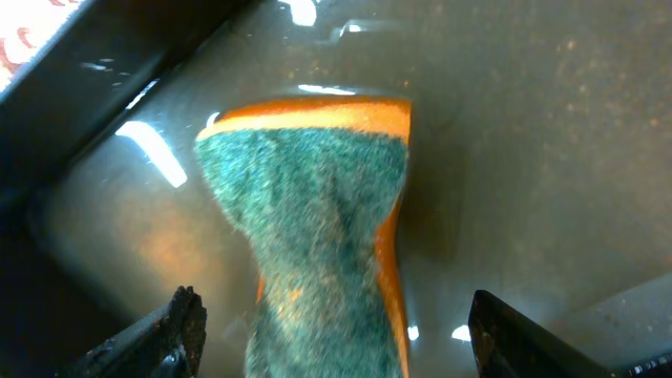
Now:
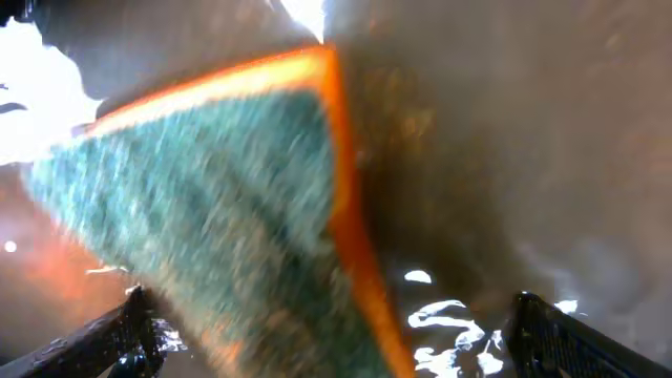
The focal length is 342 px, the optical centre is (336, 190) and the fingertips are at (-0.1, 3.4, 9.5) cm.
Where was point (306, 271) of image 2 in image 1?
[354, 252]
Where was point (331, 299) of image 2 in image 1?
[364, 276]
